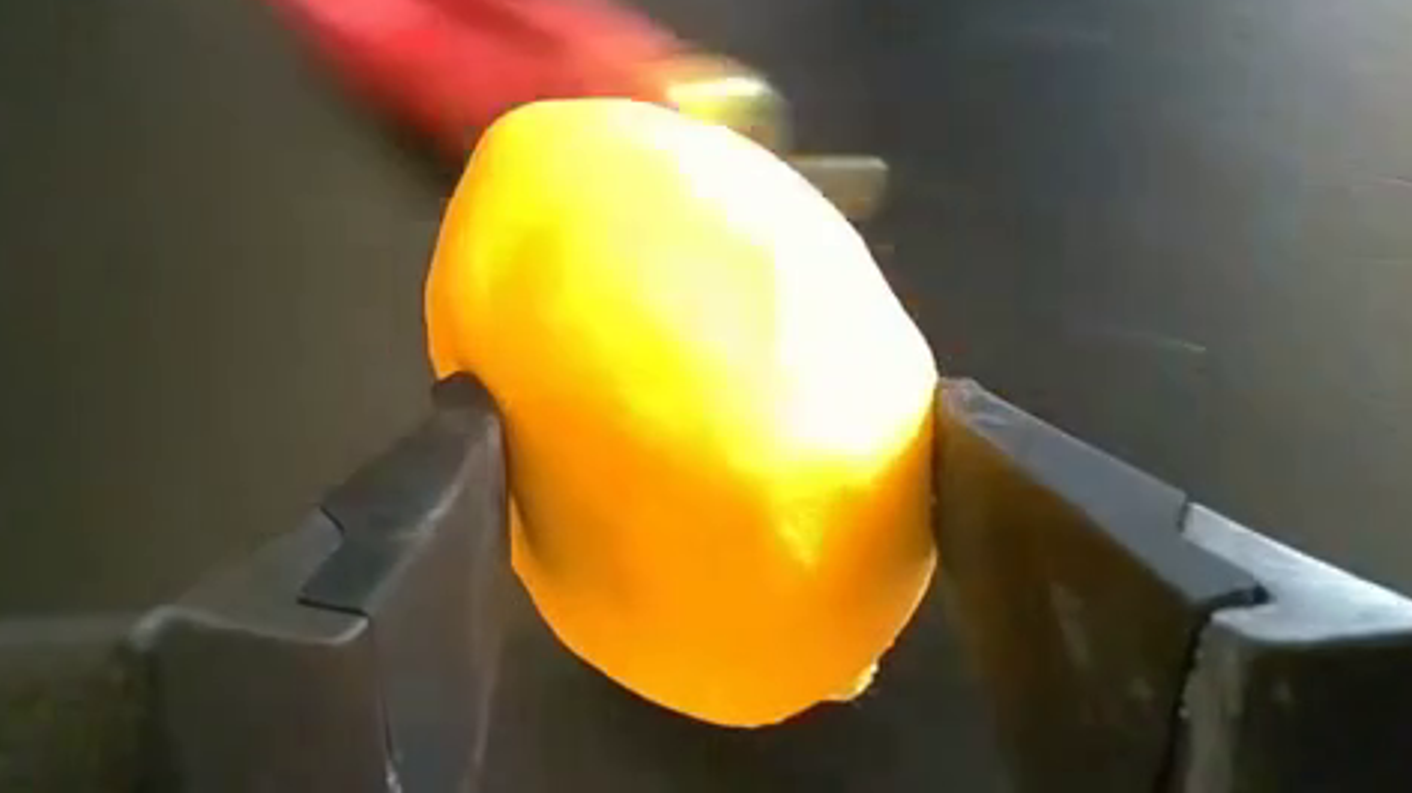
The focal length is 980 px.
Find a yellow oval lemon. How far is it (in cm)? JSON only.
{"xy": [662, 303], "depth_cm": 9.5}
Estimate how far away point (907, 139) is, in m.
0.204
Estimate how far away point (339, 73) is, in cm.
21.5
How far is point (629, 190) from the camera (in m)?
0.102
